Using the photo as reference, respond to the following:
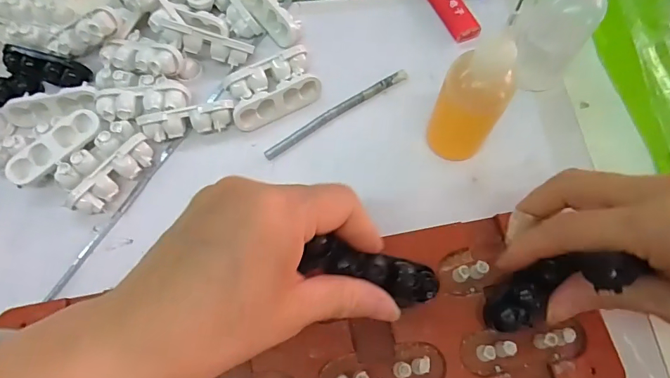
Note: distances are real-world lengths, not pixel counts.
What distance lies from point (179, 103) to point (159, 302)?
0.163 metres

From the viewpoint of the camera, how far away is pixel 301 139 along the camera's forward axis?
288 mm

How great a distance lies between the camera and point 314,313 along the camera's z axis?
0.182m

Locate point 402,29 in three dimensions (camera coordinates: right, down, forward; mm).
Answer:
(51, -121, 332)

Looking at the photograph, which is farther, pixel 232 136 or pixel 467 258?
pixel 232 136

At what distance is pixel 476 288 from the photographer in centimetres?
23.6

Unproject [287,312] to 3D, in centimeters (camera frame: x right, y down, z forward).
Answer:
(-1.9, 4.9, 17.0)

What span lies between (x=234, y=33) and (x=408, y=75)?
0.132 m

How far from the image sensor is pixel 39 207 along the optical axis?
0.277 meters

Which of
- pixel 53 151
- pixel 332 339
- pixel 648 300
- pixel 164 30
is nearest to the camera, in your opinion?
pixel 648 300

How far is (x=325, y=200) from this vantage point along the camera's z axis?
17.2 centimetres

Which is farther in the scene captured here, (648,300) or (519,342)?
(519,342)

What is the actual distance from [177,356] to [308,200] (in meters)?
0.072

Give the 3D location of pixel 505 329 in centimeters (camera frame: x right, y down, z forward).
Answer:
(8.4, 7.0, 21.5)

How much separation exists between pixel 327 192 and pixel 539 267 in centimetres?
12.5

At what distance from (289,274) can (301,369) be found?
0.081 metres

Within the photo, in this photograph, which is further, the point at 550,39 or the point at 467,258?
the point at 550,39

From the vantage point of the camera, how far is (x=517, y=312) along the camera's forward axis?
8.22 inches

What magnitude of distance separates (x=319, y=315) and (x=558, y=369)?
12.9 centimetres

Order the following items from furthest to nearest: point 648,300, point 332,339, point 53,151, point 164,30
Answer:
point 164,30 → point 53,151 → point 332,339 → point 648,300

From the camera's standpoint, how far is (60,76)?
0.299 metres

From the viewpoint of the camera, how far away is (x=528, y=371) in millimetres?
221

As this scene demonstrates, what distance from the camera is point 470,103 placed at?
23.9cm
